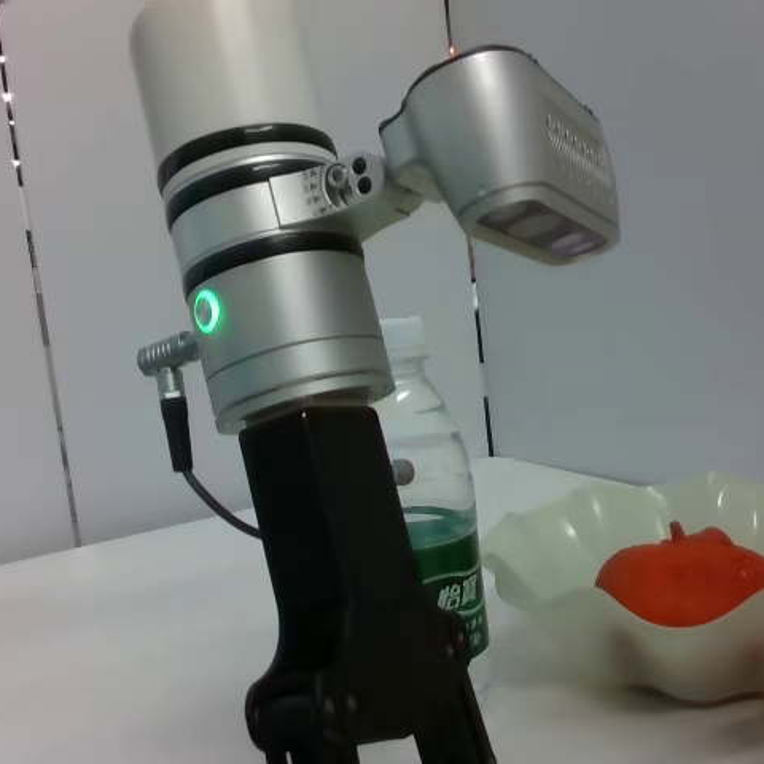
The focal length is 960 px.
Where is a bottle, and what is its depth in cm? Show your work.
Location: (419, 425)
Edge pixels: (392, 320), (488, 683)
Apparent size = sqrt((488 - 392)^2 + (683 - 320)^2) = 375 px
Actual size ≈ 17.5 cm
Distance = focal length * actual size / apparent size = 960 * 17.5 / 375 = 44.8 cm
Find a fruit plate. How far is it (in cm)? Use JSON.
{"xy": [546, 553], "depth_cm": 52.5}
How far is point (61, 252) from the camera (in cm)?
81.3
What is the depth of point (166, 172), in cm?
26.7
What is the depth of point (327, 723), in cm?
23.0
